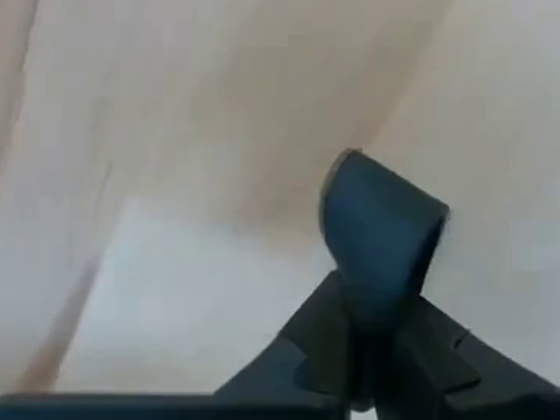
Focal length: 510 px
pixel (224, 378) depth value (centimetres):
14.1
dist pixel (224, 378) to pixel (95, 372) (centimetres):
3.5
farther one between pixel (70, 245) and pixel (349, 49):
pixel (70, 245)
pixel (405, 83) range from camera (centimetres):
10.5
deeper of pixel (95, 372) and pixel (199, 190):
pixel (95, 372)
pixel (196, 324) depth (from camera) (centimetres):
13.3
